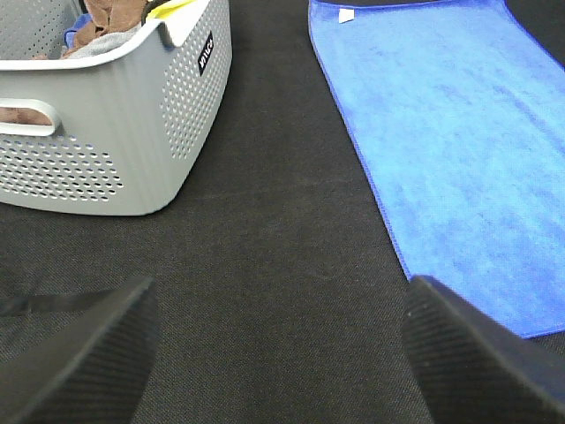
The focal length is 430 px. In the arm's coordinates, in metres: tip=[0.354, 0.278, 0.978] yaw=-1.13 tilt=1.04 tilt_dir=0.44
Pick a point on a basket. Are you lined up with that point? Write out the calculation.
Basket: pixel (130, 109)
Spot straight below the gripper: below the image
Gap right in the image ≈ -0.116 m
Gap up in the image ≈ 0.216 m
Image right, in the arm's axes = (cos(yaw), sin(yaw)) = (cos(-1.13), sin(-1.13)) = (0.427, -0.904)
Image up, in the arm's axes = (-sin(yaw), cos(yaw)) = (0.904, 0.427)
Move = gap right × image right + gap up × image up = -0.116 × (0.427, -0.904) + 0.216 × (0.904, 0.427) = (0.146, 0.197) m
Target = tip + move = (0.354, 0.278) + (0.146, 0.197) = (0.500, 0.475) m
Length of the move = √(0.146² + 0.197²) = 0.245 m
Lined up (within 0.02 m)? 0.245 ≥ 0.02, so no
